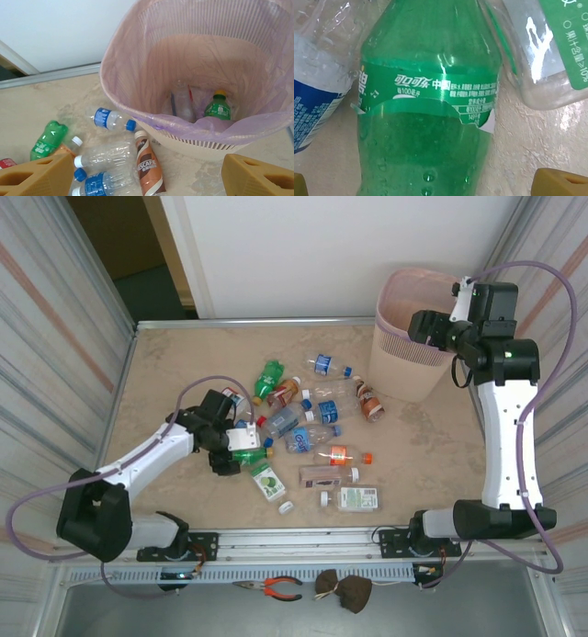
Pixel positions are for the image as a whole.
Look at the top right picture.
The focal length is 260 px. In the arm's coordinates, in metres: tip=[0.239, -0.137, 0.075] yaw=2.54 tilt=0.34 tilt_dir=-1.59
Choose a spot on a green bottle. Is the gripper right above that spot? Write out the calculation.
Green bottle: pixel (427, 95)
Going straight down, the gripper lands at: (418, 176)
Error right in the picture ~ 0.004 m
Error up in the picture ~ 0.032 m
Picture right, in the arm's axes = (cos(yaw), sin(yaw)) = (cos(2.54), sin(2.54)) = (-0.824, 0.566)
Picture up, in the arm's axes = (-sin(yaw), cos(yaw)) = (-0.566, -0.824)
Move = error right * picture right + error up * picture up = 0.004 * (-0.824, 0.566) + 0.032 * (-0.566, -0.824) = (-0.021, -0.024) m
New position = tip + move = (0.239, -0.137) + (-0.021, -0.024) = (0.218, -0.161) m
Length of the move = sqrt((-0.021)**2 + (-0.024)**2) = 0.032 m
Lined up (within 0.02 m)? 0.032 >= 0.02, so no
